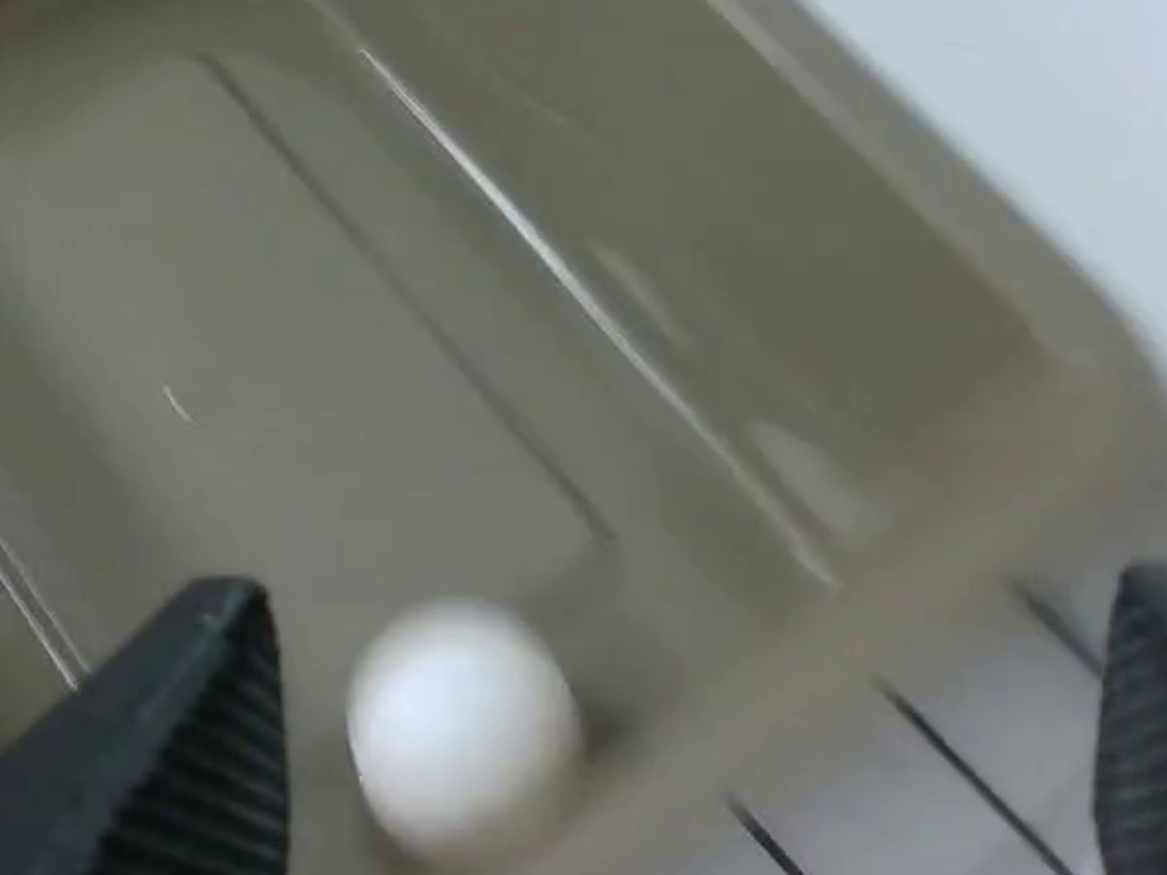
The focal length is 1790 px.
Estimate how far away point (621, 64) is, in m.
0.362
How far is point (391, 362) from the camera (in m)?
0.389
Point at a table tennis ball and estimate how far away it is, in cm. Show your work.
Position in the image: (461, 688)
Endpoints: (356, 766), (569, 694)
Apparent size = √((569 − 356)² + (766 − 694)²) = 225 px
Actual size ≈ 3.9 cm
Depth = focal length × actual size / apparent size = 1790 × 3.9 / 225 = 31.0 cm
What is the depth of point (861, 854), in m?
0.345
